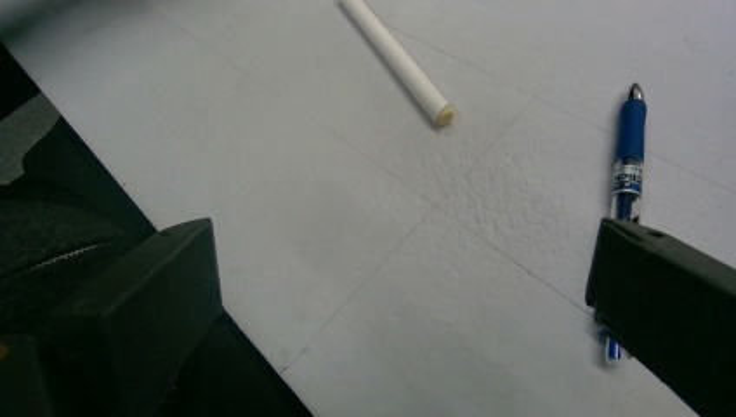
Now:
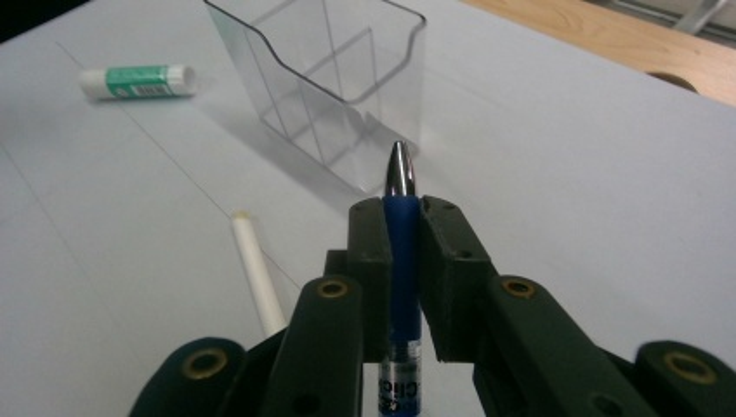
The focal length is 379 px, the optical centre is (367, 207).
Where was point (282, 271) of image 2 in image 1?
[389, 27]
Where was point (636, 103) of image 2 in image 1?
out of view
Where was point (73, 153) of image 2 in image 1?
out of view
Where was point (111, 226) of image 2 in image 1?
[224, 16]
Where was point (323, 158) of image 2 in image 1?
out of view
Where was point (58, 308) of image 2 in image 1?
[192, 71]
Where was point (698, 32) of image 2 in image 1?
out of view
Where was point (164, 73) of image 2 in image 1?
out of view
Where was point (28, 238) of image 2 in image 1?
[151, 32]
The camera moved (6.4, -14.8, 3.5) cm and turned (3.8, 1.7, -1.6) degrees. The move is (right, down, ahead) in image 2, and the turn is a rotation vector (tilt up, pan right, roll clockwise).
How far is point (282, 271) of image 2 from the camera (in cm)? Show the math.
In image 1: (389, 27)
Lens distortion: small
Without the rotation = (389, 27) rotated by (-3.8, -1.7, 1.6) degrees = (382, 58)
Shift in y = 58 - 271 = -213 px
Pixels from centre = 58 - 207 = -149 px
Depth = (focal length * move down - pixels from centre * move ahead) / shift = (379 * (-14.8) - (-149) * 3.5) / (-213) = (-5609.2 - (-521.5)) / (-213) = -5087.7 / (-213) = 23.9 cm
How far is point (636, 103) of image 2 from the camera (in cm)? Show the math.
In image 1: out of view, so can't triangulate
Depth: about 28.1 cm
